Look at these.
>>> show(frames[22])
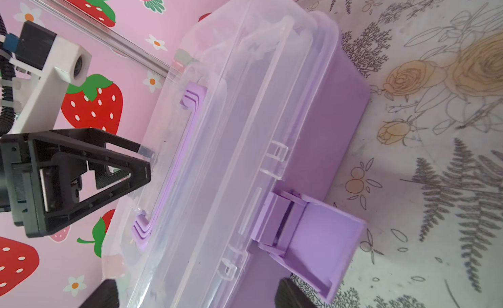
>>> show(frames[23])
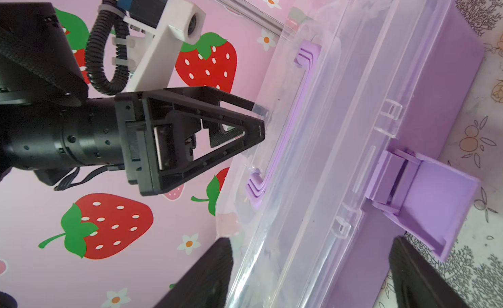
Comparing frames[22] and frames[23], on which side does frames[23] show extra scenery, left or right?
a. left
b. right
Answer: a
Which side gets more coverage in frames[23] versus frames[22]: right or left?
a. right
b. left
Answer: b
